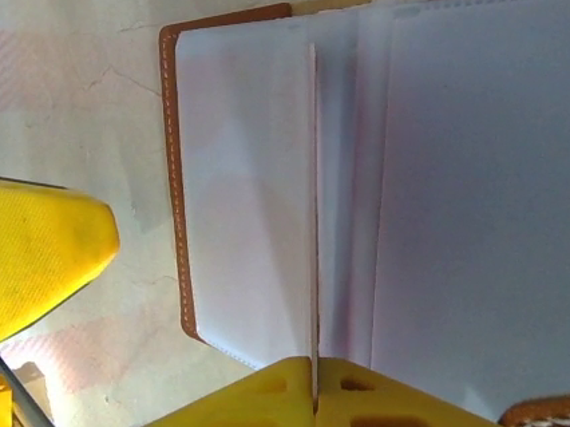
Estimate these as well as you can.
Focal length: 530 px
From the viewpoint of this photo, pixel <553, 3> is eight centimetres away.
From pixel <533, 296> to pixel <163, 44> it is thirteen centimetres.
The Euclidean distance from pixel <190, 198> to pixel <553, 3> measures eleven centimetres.
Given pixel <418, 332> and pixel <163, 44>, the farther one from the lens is pixel <163, 44>.
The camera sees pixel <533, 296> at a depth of eight centimetres.
